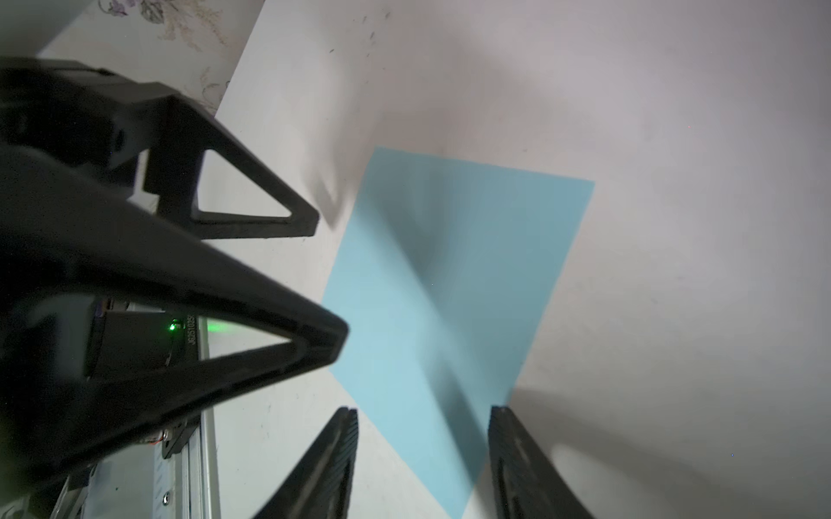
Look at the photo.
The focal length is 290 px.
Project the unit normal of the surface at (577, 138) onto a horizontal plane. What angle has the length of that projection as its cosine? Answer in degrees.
90
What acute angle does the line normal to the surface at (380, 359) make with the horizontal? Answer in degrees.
87
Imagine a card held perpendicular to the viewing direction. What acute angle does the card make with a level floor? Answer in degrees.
41
